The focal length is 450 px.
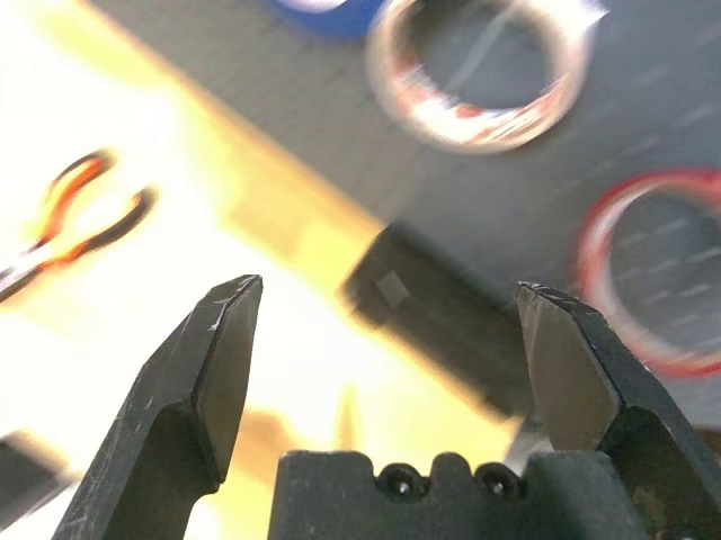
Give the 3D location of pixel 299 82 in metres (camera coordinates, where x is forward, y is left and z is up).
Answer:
(0.300, 0.035, 0.129)

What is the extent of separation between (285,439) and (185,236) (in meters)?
0.188

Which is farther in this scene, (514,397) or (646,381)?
(514,397)

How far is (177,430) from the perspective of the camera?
7.7cm

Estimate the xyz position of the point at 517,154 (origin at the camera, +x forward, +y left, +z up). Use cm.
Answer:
(24.1, -9.1, 6.4)

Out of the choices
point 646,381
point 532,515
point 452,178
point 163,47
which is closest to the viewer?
point 532,515

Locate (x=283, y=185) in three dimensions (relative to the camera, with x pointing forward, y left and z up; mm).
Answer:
(408, 62, 80)

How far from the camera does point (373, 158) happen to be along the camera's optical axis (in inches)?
12.56

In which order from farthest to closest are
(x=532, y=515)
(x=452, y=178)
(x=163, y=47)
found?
1. (x=163, y=47)
2. (x=452, y=178)
3. (x=532, y=515)

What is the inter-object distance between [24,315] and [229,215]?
172 mm

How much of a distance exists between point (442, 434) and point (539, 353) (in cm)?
30.3

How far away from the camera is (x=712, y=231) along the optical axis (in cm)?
21.3

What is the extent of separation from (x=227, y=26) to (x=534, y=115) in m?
0.211

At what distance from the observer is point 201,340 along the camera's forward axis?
0.089 m

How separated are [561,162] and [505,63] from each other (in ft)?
0.210

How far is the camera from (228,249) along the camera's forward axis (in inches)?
15.04

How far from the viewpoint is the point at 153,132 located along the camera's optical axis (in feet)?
1.290

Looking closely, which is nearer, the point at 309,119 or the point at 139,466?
the point at 139,466

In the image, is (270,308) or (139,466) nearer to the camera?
(139,466)

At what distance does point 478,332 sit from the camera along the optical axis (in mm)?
380

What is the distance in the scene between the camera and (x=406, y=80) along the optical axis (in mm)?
218

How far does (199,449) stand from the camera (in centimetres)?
8.3

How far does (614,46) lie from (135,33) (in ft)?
1.185
